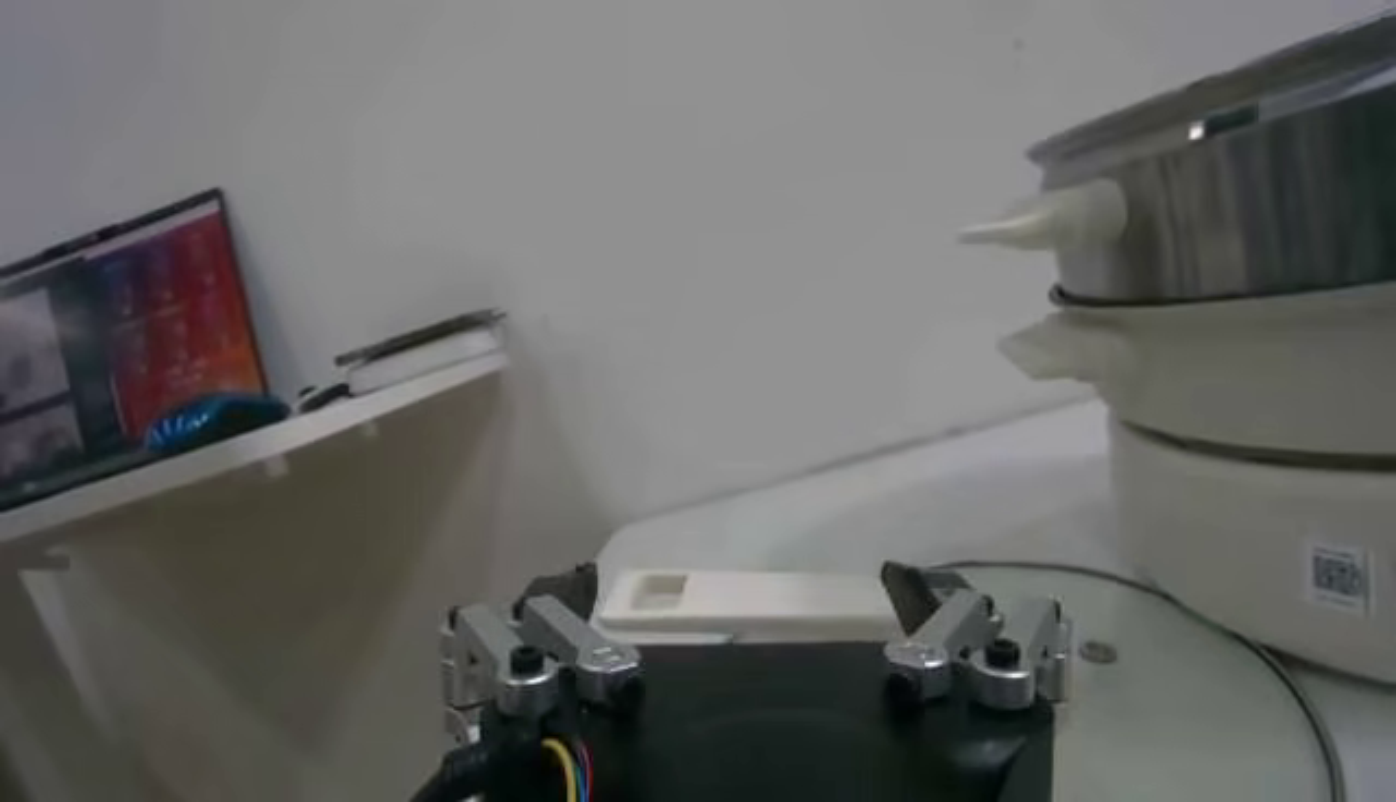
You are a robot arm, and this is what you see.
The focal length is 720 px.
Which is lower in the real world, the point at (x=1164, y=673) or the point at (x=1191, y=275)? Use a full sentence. Of the point at (x=1164, y=673) and the point at (x=1191, y=275), the point at (x=1164, y=673) is lower.
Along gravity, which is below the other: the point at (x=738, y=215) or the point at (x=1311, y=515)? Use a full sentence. Of the point at (x=738, y=215) and the point at (x=1311, y=515), the point at (x=1311, y=515) is lower.
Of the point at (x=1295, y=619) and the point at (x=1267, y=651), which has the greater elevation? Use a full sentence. Of the point at (x=1295, y=619) and the point at (x=1267, y=651), the point at (x=1295, y=619) is higher.
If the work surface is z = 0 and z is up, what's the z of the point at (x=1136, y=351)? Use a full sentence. The point at (x=1136, y=351) is 0.130 m above the work surface.
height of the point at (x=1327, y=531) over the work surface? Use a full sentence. The point at (x=1327, y=531) is 0.065 m above the work surface.
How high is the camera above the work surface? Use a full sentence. The lens's height over the work surface is 0.202 m.
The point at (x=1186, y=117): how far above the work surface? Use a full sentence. Measured up from the work surface, the point at (x=1186, y=117) is at 0.209 m.
